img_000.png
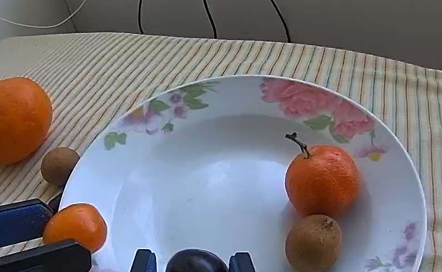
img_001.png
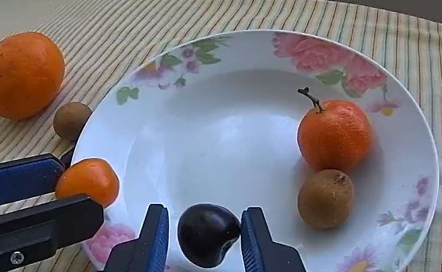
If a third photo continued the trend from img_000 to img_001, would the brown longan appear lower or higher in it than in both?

higher

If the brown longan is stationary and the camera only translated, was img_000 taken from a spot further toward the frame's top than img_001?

yes

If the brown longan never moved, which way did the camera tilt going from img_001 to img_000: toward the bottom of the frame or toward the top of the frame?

toward the top of the frame

